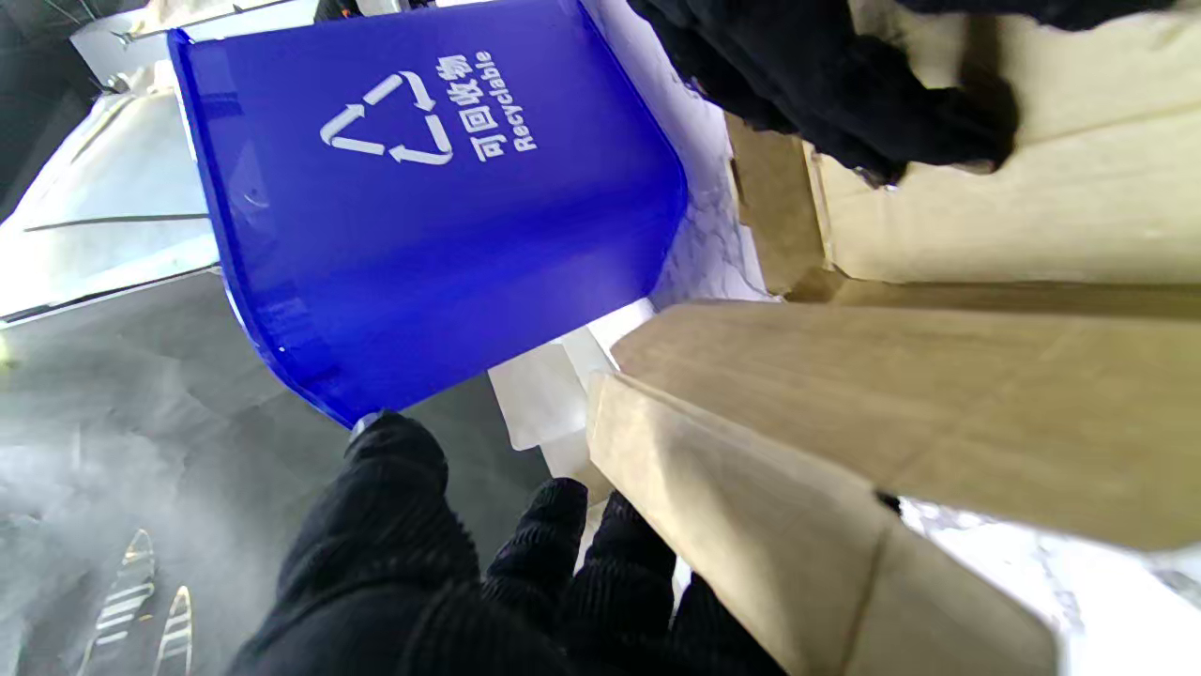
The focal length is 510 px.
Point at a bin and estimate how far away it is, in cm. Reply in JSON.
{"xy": [422, 215], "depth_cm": 26.6}
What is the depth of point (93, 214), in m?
1.381
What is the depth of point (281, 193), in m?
0.258
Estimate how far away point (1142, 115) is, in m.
0.116
